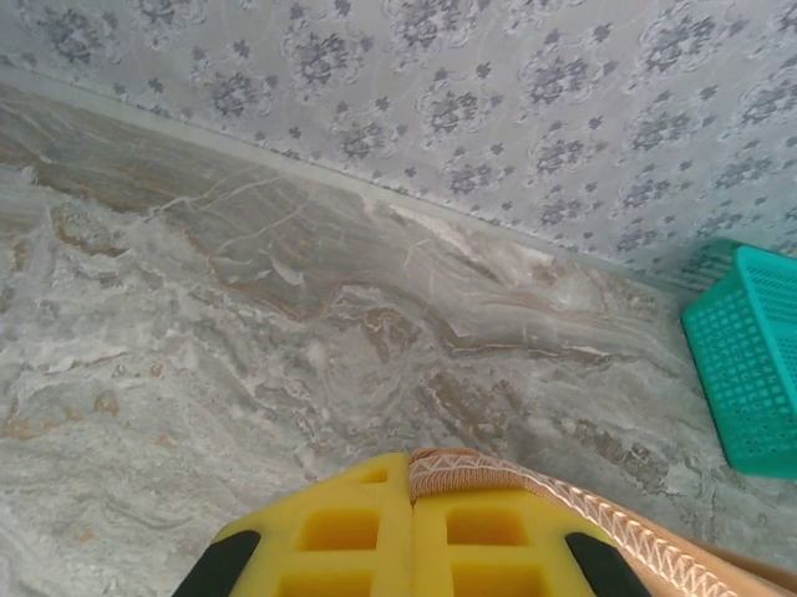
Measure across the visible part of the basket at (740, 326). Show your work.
Actual size ≈ 23.9 cm
Edge pixels: (739, 248), (739, 470)
Size in the image = 470 − 248 = 222 px
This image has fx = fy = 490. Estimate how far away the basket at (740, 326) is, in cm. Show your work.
Distance = focal length × actual size / size in the image = 490 × 23.9 / 222 = 52.8 cm
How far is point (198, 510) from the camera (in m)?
0.30
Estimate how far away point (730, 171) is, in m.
0.47
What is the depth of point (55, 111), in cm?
36.4
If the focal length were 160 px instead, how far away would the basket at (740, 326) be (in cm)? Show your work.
Distance = focal length × actual size / size in the image = 160 × 23.9 / 222 = 17.2 cm
